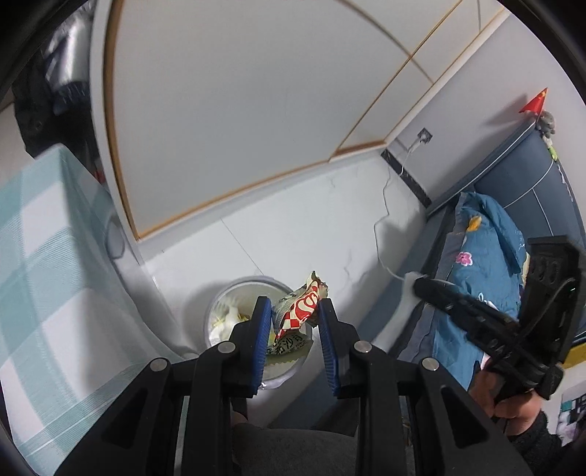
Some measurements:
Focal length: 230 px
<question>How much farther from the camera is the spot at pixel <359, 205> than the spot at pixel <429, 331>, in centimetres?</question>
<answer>65.1cm</answer>
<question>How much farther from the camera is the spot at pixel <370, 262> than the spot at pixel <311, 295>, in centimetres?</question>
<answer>76.8cm</answer>
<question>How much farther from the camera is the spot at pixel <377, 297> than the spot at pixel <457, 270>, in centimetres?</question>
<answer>38.7cm</answer>
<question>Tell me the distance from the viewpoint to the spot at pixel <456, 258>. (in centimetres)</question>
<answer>48.2cm</answer>
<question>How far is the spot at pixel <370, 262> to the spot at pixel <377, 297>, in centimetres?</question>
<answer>14.7cm</answer>
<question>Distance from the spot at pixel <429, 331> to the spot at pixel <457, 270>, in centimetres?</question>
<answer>17.7cm</answer>
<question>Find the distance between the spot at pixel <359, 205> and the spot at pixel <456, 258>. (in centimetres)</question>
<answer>60.4cm</answer>
